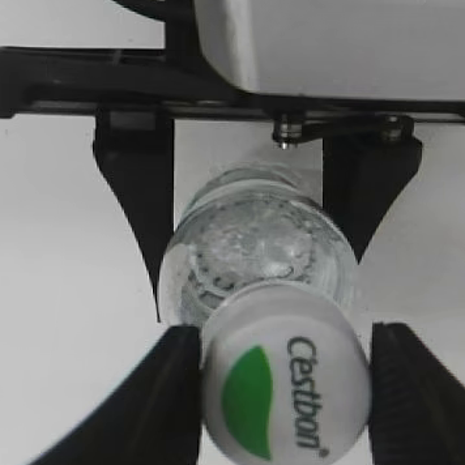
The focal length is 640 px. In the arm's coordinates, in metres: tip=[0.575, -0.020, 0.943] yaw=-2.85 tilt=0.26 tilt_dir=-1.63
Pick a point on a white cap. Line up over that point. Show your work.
White cap: pixel (286, 370)
Going straight down, the gripper lands at: (288, 375)
Offset right in the image ≈ -0.002 m
Offset up in the image ≈ 0.007 m
Image right, in the arm's axes = (cos(yaw), sin(yaw)) = (cos(-2.85), sin(-2.85)) = (-0.958, -0.287)
Image up, in the arm's axes = (-sin(yaw), cos(yaw)) = (0.287, -0.958)
Move = offset right · image right + offset up · image up = -0.002 · (-0.958, -0.287) + 0.007 · (0.287, -0.958) = (0.004, -0.006) m
Target = tip + move = (0.575, -0.020) + (0.004, -0.006) = (0.579, -0.026) m
Length of the move = √(0.004² + (-0.006)²) = 0.007 m
Lined up before moving (within 0.02 m)? 0.007 < 0.02, so yes
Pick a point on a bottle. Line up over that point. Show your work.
Bottle: pixel (257, 268)
Going straight down, the gripper lands at: (288, 375)
Offset right in the image ≈ -0.004 m
Offset up in the image ≈ 0.013 m
Image right, in the arm's axes = (cos(yaw), sin(yaw)) = (cos(-2.85), sin(-2.85)) = (-0.958, -0.287)
Image up, in the arm's axes = (-sin(yaw), cos(yaw)) = (0.287, -0.958)
Move = offset right · image right + offset up · image up = -0.004 · (-0.958, -0.287) + 0.013 · (0.287, -0.958) = (0.008, -0.011) m
Target = tip + move = (0.575, -0.020) + (0.008, -0.011) = (0.583, -0.031) m
Length of the move = √(0.008² + (-0.011)²) = 0.014 m
Lined up before moving (within 0.02 m)? 0.014 < 0.02, so yes
